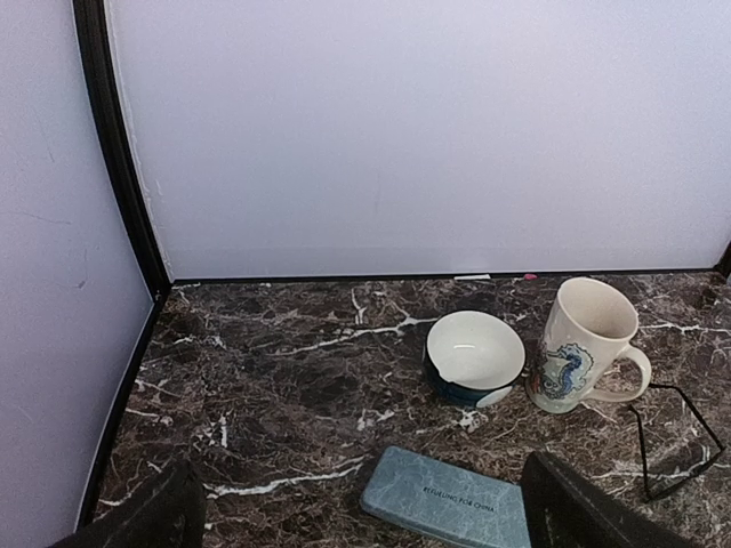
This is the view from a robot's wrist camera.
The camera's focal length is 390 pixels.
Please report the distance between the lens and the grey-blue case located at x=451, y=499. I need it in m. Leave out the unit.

0.299

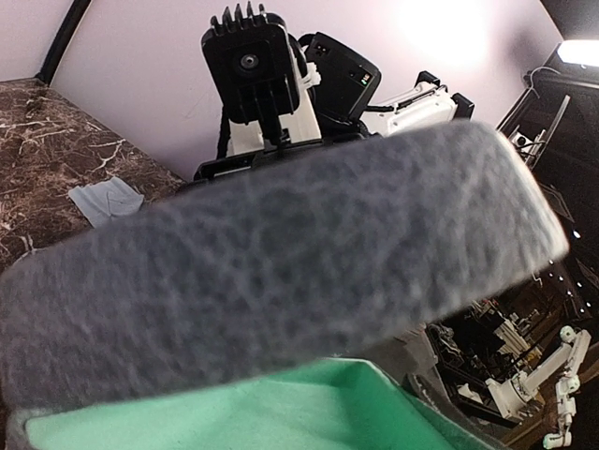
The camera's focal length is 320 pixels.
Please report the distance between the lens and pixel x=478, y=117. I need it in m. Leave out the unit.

0.669

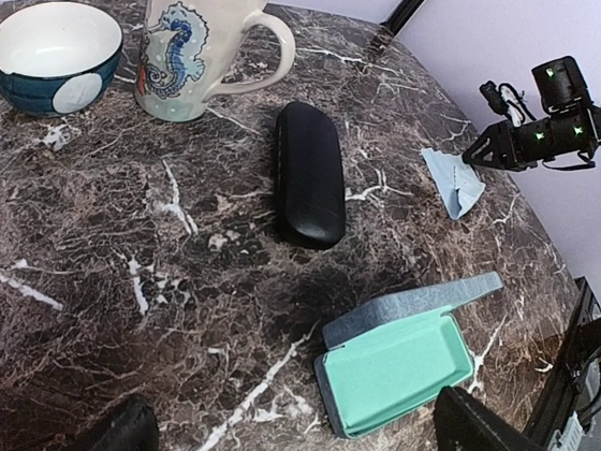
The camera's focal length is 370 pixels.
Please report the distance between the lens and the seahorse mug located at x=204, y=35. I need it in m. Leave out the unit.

0.233

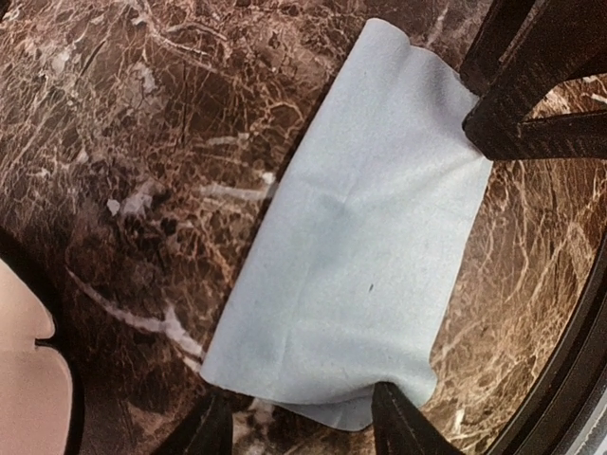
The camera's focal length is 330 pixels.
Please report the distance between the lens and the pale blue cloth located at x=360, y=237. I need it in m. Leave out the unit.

0.098

